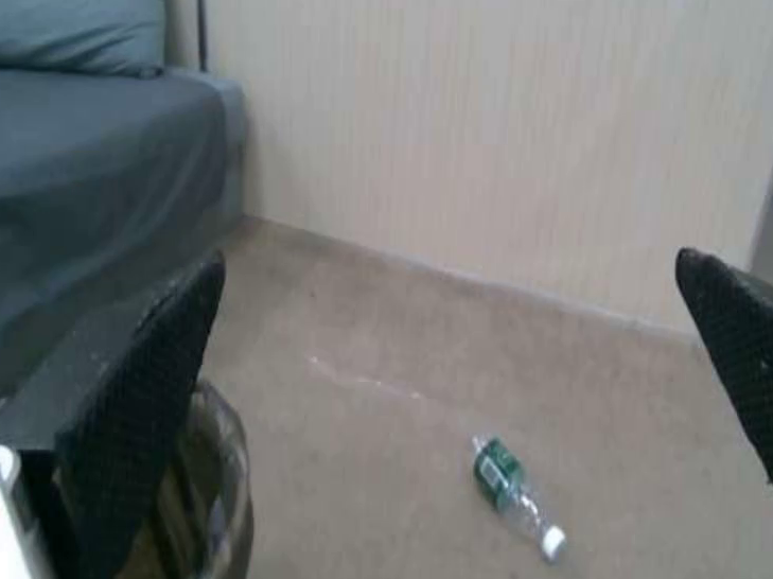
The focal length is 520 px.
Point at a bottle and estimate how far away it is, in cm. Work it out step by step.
Location: (499, 473)
Endpoints: (475, 437), (553, 561)
Span in pixels = √((553 - 475)² + (561 - 437)²) = 146 px
Physical span ≈ 20.2 cm
Depth = focal length × physical span / span in pixels = 520 × 20.2 / 146 = 71.9 cm
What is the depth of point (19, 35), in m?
1.053
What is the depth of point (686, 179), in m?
1.067
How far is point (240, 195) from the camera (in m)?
1.394
